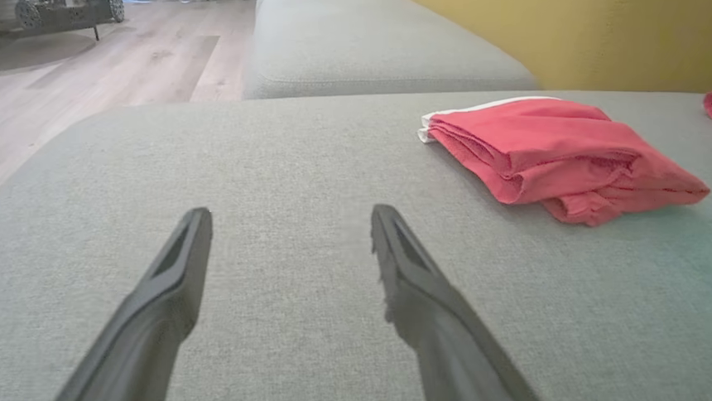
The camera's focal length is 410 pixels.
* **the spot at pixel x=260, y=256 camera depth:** 28.2 cm.
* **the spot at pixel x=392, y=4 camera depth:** 119.4 cm.
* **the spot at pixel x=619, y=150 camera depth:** 31.7 cm.
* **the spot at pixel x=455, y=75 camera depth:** 77.2 cm.
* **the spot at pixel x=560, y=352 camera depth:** 26.0 cm.
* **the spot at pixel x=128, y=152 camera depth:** 38.7 cm.
